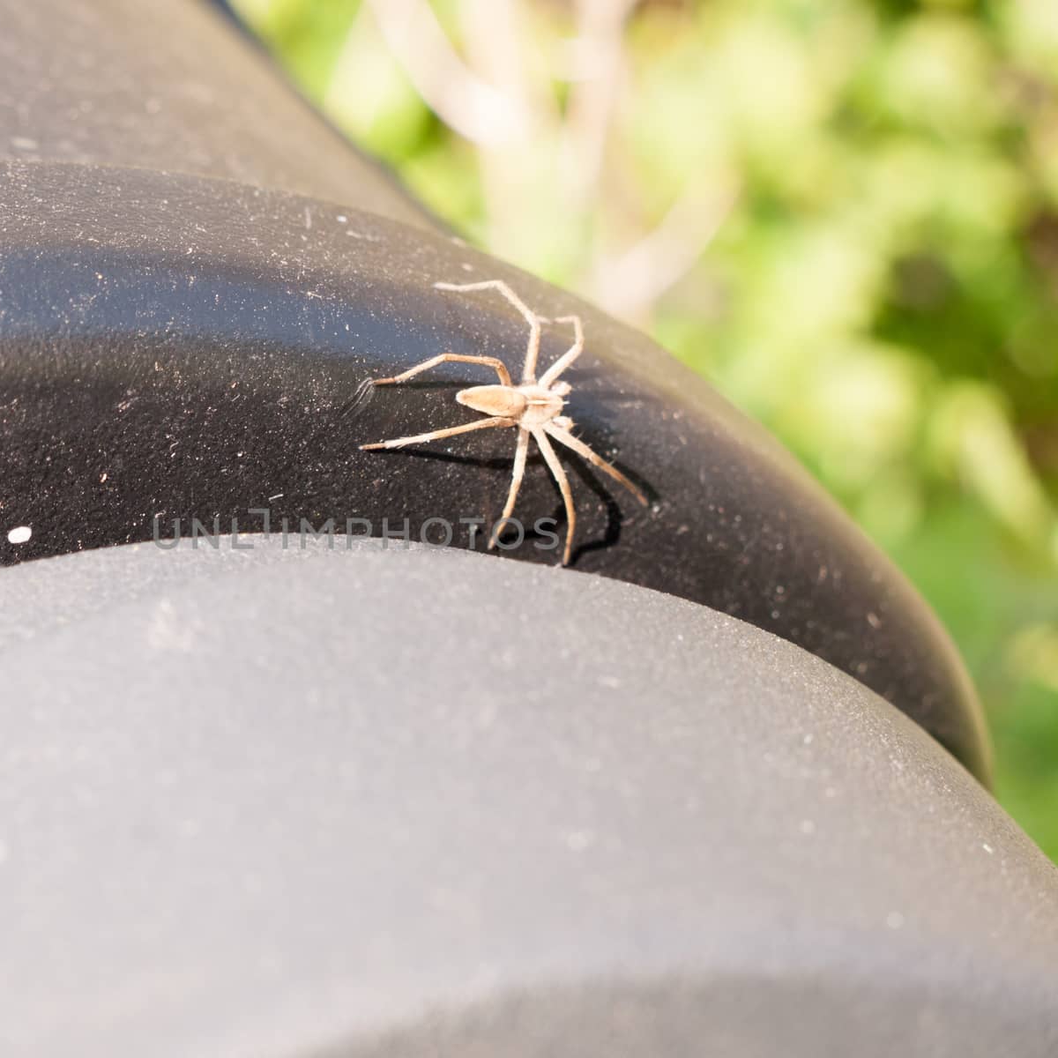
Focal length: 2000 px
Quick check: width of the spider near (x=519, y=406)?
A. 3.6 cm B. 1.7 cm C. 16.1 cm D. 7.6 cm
A.
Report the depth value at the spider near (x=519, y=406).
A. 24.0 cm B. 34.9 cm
A.
